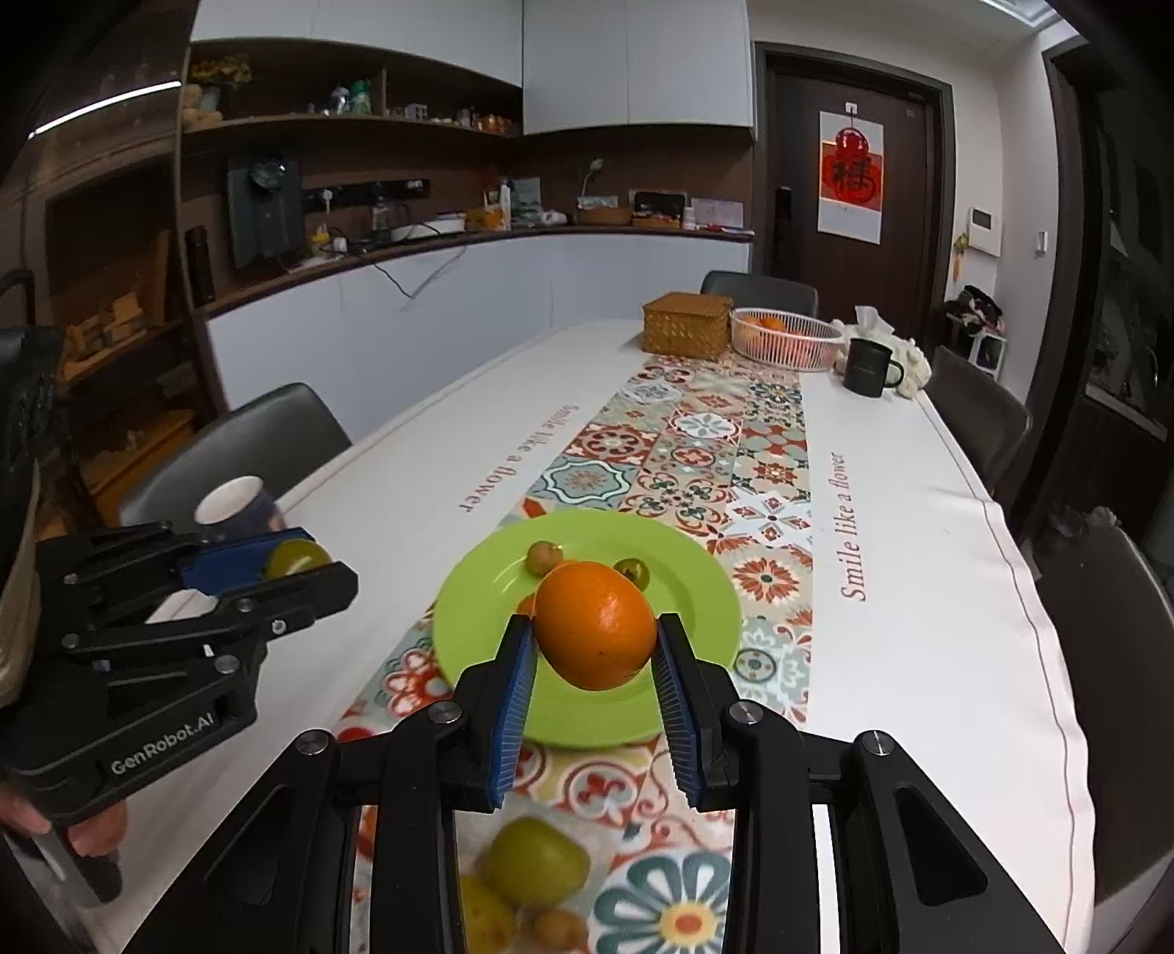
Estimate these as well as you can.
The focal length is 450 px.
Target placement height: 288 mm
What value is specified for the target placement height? 288 mm
Quick check: width of the orange seen at (595, 637) (metres)? No need to be exact. Format: JSON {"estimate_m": 0.03}
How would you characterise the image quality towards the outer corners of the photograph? Dark, with wide-angle distortion.
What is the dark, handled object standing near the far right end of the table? It is a black mug.
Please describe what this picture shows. A black gripper holds a round orange fruit above a green plate on a long dining table, with another gripper at the left and cabinets and a door in the background.
